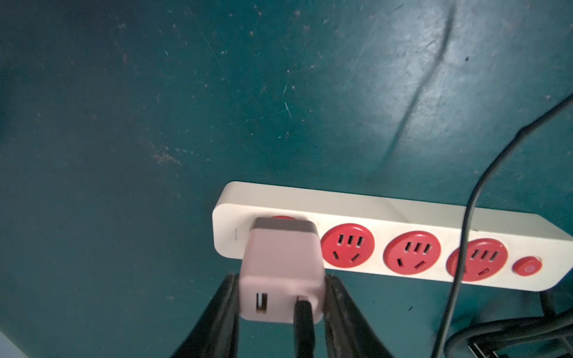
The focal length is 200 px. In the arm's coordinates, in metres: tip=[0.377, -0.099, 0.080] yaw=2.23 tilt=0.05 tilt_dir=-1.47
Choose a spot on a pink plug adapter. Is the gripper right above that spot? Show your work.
Pink plug adapter: at (281, 277)
Spot straight below the gripper: (284, 287)
Offset right in the picture ~ -0.001 m
Offset up in the picture ~ 0.011 m
Picture right, in the arm's axes = (cos(yaw), sin(yaw)) = (cos(2.23), sin(2.23)) = (-0.612, 0.790)
Picture up, in the arm's axes = (-sin(yaw), cos(yaw)) = (-0.790, -0.612)
Move = offset right * picture right + offset up * picture up = -0.001 * (-0.612, 0.790) + 0.011 * (-0.790, -0.612) = (-0.008, -0.008) m
New position = tip + move = (0.377, -0.099) + (-0.008, -0.008) = (0.369, -0.107) m
Distance to move = sqrt((-0.008)**2 + (-0.008)**2) = 0.011 m
Lined up (within 0.02 m)? 0.011 < 0.02, so yes
